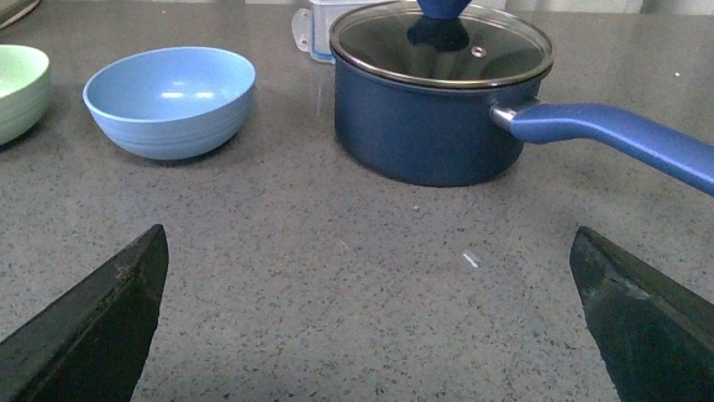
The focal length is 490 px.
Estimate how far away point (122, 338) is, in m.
0.081
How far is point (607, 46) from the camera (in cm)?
61.6
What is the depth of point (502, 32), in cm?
38.0
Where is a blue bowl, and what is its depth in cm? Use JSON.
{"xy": [166, 103], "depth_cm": 44.7}
